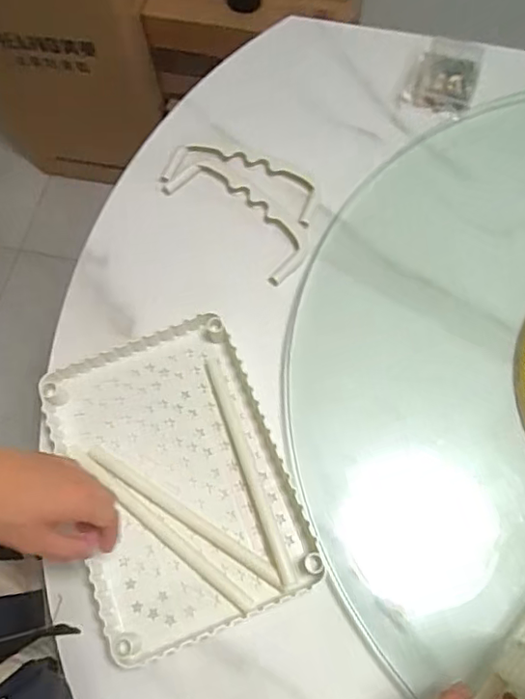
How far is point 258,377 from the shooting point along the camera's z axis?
60.2cm

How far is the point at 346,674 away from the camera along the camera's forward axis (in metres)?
0.496

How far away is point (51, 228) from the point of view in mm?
1611

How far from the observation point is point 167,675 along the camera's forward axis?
1.652 ft

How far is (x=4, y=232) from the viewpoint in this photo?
1.694 meters

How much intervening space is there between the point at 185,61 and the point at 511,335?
105.2cm

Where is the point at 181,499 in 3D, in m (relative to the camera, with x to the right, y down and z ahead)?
(-0.078, 0.145, 0.557)

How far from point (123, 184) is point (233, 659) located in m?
0.527

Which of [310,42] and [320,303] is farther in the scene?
[310,42]

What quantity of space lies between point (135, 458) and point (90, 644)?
168 mm

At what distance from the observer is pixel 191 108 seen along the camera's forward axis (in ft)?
2.434

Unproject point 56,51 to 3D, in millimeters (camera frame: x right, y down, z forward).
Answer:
(-432, -625, 1209)

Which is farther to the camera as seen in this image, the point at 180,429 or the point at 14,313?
the point at 14,313

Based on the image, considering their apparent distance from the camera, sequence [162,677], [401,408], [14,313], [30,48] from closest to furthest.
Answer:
[162,677] → [401,408] → [30,48] → [14,313]

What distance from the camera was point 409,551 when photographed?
1.710 ft

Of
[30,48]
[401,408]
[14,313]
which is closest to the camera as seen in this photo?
[401,408]

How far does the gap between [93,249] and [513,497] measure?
0.513 meters

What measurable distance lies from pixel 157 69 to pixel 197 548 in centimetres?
116.5

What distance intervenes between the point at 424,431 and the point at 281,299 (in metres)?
0.206

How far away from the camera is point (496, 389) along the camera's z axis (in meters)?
0.575

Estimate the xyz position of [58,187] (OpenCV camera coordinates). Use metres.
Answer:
(-0.574, -0.456, 1.624)

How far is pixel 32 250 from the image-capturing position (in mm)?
1601

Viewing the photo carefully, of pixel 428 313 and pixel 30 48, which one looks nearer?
pixel 428 313
